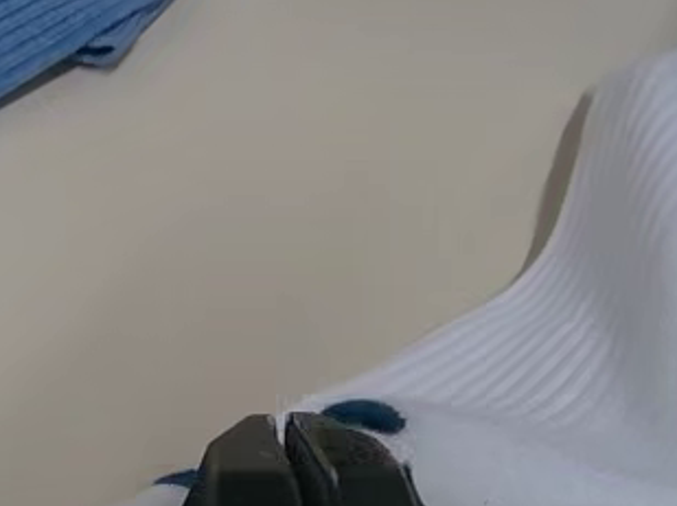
Question: Estimate the distance from the camera to the spot at (x=439, y=382). In centimeters, please.
Answer: approximately 13.9 centimetres

Question: From where this photo was taken, how far away is the spot at (x=49, y=66), in centimeters?
Answer: approximately 18.2 centimetres

Question: What's the depth of the spot at (x=231, y=250) in this frame, in centimeters?
Answer: approximately 16.3 centimetres

Question: Depth reading at the spot at (x=38, y=12), in centimeters?
Answer: approximately 18.4 centimetres

Question: Between the spot at (x=461, y=500) and the spot at (x=204, y=23), how much farther out is the latter, in centimeters?
Answer: approximately 10.0 centimetres

Question: What is the distance between the camera and the spot at (x=353, y=371), in centimeters?
Answer: approximately 14.4 centimetres

Question: What is the true 3D distance from the spot at (x=439, y=382) to the spot at (x=461, y=500), in centimeters?
Answer: approximately 2.8 centimetres

Question: I need the actual distance from the spot at (x=38, y=12) to the spot at (x=49, y=66), not the on-screen one. In centimeters, please.
Answer: approximately 1.2 centimetres

